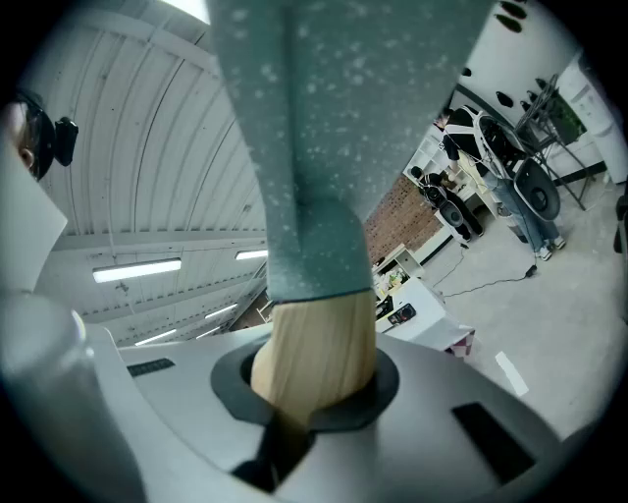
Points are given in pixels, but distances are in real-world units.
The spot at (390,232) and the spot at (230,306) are 5.91 meters apart.
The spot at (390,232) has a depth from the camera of 3.57 meters.
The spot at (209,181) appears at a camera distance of 1.57 meters.
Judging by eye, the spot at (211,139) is 1.20 meters from the camera.
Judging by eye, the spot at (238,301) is 5.96 meters from the camera.
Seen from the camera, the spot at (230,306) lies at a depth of 5.02 meters.
